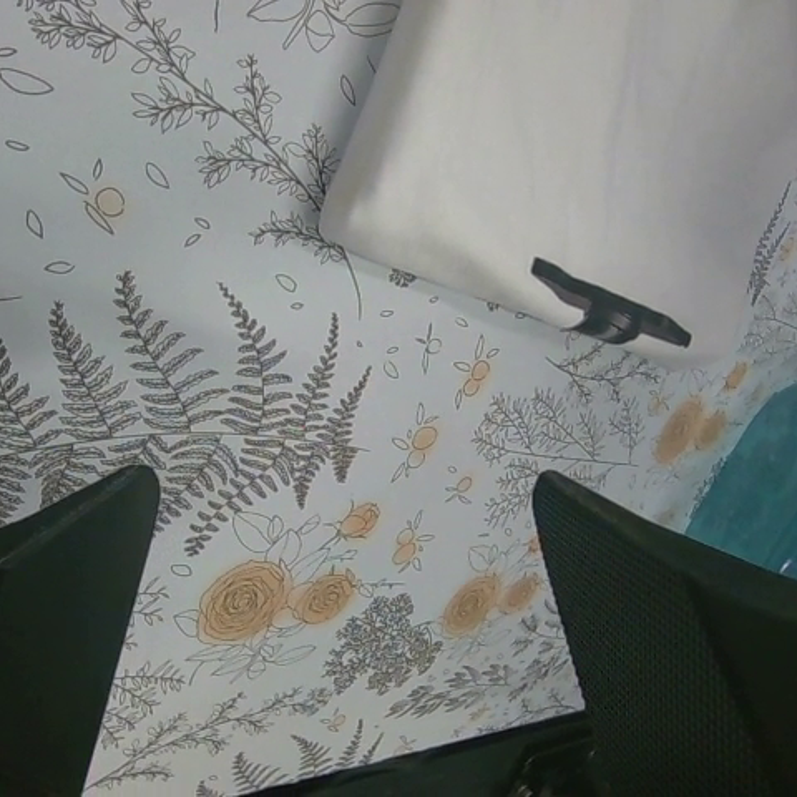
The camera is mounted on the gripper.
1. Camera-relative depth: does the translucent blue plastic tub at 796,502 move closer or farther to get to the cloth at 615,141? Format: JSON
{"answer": "closer"}
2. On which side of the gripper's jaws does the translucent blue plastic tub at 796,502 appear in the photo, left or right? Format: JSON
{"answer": "right"}
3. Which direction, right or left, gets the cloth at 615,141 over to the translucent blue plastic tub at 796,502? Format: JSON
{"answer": "right"}
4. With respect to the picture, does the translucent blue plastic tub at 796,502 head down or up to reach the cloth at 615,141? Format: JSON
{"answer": "up"}
